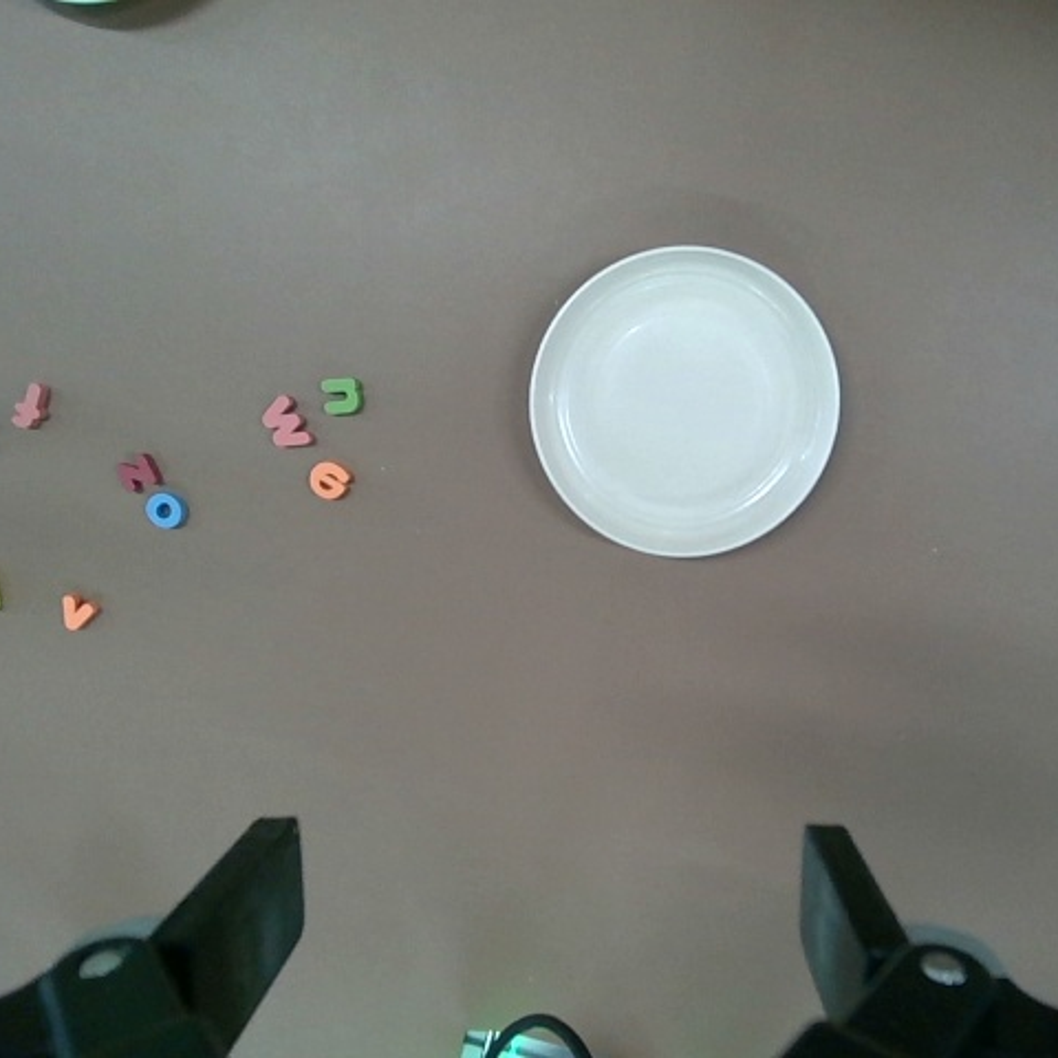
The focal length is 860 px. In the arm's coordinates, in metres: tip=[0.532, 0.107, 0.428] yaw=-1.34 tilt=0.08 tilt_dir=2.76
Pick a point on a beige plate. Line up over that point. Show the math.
Beige plate: pixel (684, 402)
Going straight down, the gripper lands at: (623, 507)
Gap right in the image ≈ 0.041 m
Gap up in the image ≈ 0.069 m
Image right, in the arm's axes = (cos(yaw), sin(yaw)) = (cos(-1.34), sin(-1.34)) = (0.229, -0.973)
Image up, in the arm's axes = (-sin(yaw), cos(yaw)) = (0.973, 0.229)
Move = gap right × image right + gap up × image up = 0.041 × (0.229, -0.973) + 0.069 × (0.973, 0.229) = (0.077, -0.024) m
Target = tip + move = (0.532, 0.107) + (0.077, -0.024) = (0.609, 0.083) m
Distance to move = √(0.077² + (-0.024)²) = 0.081 m
Already lined up (within 0.02 m)? 0.081 ≥ 0.02, so no
